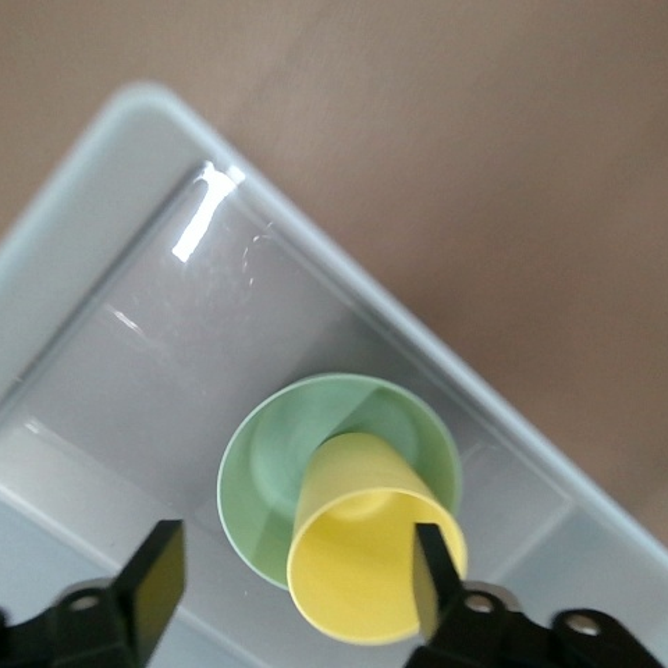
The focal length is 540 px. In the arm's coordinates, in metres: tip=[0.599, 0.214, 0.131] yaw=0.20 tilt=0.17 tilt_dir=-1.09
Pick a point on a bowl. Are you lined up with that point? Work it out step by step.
Bowl: pixel (266, 466)
Where the gripper would land: (302, 389)
Gap right in the picture ≈ -0.022 m
Gap up in the picture ≈ -0.044 m
Picture right, in the arm's axes = (cos(yaw), sin(yaw)) = (cos(0.20), sin(0.20)) = (0.980, 0.199)
Picture up, in the arm's axes = (-sin(yaw), cos(yaw)) = (-0.199, 0.980)
Move = gap right × picture right + gap up × picture up = -0.022 × (0.980, 0.199) + (-0.044) × (-0.199, 0.980) = (-0.013, -0.047) m
Goal = tip + move = (0.599, 0.214) + (-0.013, -0.047) = (0.586, 0.167) m
Length of the move = √((-0.013)² + (-0.047)²) = 0.049 m
Lined up (within 0.02 m)? 0.049 ≥ 0.02, so no
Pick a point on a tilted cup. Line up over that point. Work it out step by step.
Tilted cup: pixel (363, 558)
Where the gripper would land: (302, 389)
Gap right in the picture ≈ 0.029 m
Gap up in the picture ≈ -0.074 m
Picture right, in the arm's axes = (cos(yaw), sin(yaw)) = (cos(0.20), sin(0.20)) = (0.980, 0.199)
Picture up, in the arm's axes = (-sin(yaw), cos(yaw)) = (-0.199, 0.980)
Move = gap right × picture right + gap up × picture up = 0.029 × (0.980, 0.199) + (-0.074) × (-0.199, 0.980) = (0.043, -0.067) m
Goal = tip + move = (0.599, 0.214) + (0.043, -0.067) = (0.642, 0.147) m
Length of the move = √(0.043² + (-0.067)²) = 0.080 m
Lined up before the move (within 0.02 m)? 0.080 ≥ 0.02, so no
